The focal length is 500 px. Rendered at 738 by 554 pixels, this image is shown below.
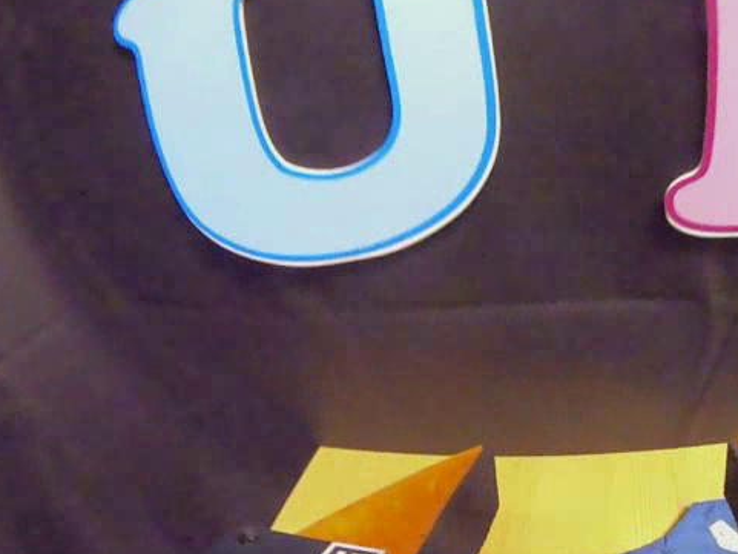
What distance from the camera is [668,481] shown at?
0.403 m

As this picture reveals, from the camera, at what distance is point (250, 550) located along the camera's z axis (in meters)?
0.084

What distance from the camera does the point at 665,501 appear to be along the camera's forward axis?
385 mm

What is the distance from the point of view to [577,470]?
0.468 m
